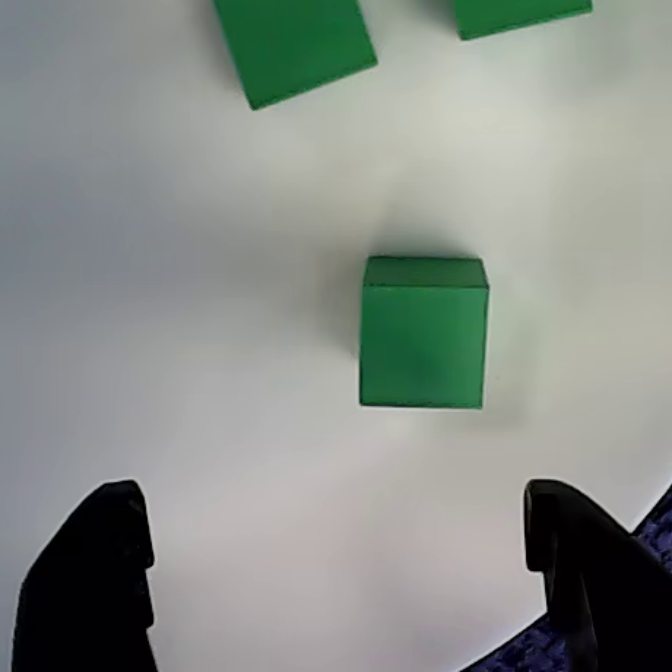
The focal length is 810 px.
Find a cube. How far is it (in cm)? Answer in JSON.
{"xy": [425, 306], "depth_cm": 12.8}
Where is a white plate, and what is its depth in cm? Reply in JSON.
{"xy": [133, 249], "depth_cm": 14.0}
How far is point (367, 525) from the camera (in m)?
0.156
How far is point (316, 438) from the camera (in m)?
0.151
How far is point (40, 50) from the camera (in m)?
0.130
